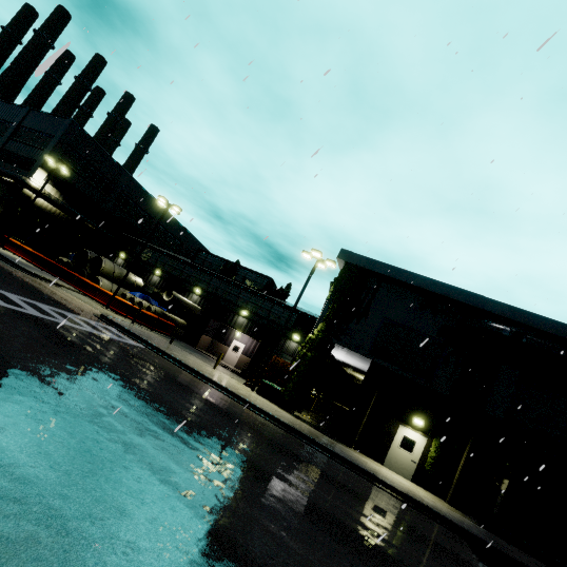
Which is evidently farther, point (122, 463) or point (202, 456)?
point (202, 456)

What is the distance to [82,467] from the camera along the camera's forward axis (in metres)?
4.57

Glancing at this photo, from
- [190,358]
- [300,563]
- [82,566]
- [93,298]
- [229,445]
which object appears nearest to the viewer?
[82,566]

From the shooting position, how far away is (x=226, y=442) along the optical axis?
8980 millimetres

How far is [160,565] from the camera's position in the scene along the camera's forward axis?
3.51 metres

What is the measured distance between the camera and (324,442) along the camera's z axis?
15603 millimetres

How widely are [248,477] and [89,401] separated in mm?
3831

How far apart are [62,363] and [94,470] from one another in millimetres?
5032

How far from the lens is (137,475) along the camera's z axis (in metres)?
5.07

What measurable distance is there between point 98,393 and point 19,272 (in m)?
20.4

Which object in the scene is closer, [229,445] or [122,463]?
[122,463]

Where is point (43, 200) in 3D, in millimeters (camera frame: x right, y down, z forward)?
(-25651, -8688, 36455)

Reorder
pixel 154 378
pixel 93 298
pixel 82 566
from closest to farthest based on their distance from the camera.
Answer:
pixel 82 566, pixel 154 378, pixel 93 298

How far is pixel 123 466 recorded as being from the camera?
5.14 m

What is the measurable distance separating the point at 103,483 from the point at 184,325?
1211 inches

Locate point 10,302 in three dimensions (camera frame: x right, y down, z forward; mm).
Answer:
(-10082, 769, 12323)

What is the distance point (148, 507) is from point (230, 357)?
30.5m

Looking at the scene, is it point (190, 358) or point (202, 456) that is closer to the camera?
point (202, 456)

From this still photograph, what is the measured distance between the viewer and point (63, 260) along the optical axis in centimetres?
3471

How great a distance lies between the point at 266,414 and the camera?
51.5 feet

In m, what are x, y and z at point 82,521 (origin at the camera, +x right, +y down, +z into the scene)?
(-2.24, 2.66, 3.59)

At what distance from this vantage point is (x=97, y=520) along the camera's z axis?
146 inches

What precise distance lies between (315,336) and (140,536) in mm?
17445
